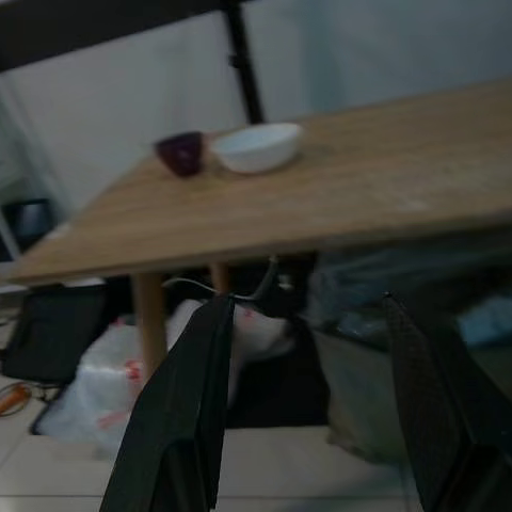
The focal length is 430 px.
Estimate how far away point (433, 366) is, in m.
0.08
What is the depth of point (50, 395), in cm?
125.2
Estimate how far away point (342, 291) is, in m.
0.80
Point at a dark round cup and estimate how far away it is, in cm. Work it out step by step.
Location: (180, 152)
Endpoints: (177, 134), (185, 176)
Apparent size = sqrt((185 - 177)^2 + (176 - 134)^2) = 43 px
Real size: about 7.3 cm
Depth = focal length * real size / apparent size = 430 * 7.3 / 43 = 73.0 cm
